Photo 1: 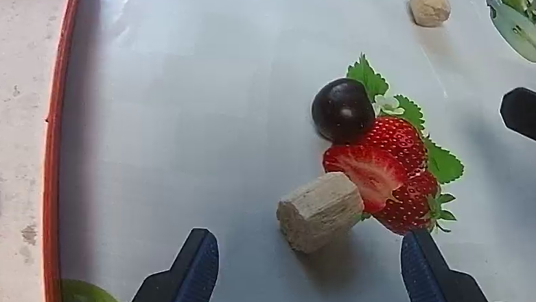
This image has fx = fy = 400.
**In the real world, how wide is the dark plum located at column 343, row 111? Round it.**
0.03 m.

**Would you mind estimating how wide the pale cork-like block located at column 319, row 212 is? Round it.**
0.03 m.

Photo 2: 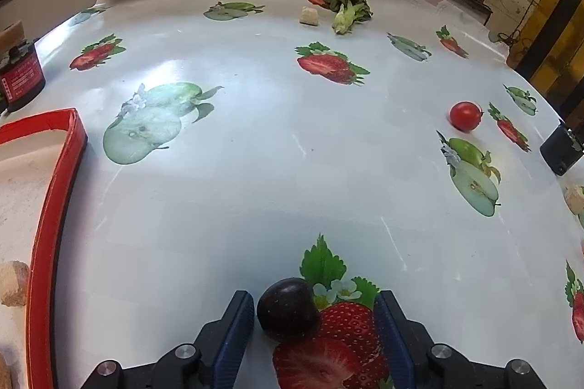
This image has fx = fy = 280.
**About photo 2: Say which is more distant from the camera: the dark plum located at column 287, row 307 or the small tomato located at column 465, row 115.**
The small tomato.

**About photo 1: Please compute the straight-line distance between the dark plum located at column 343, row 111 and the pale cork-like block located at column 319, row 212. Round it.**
0.05 m.

